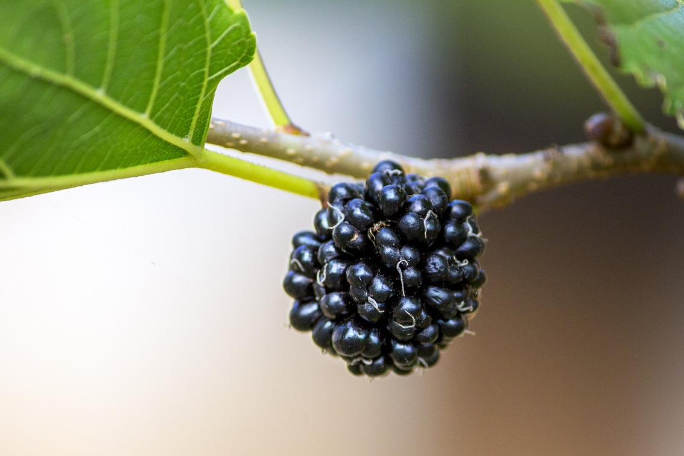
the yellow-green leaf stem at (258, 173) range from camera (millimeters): 56
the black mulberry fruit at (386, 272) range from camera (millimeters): 55
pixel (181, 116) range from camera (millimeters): 51
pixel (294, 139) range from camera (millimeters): 60
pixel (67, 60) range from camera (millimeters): 43
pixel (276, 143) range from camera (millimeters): 58
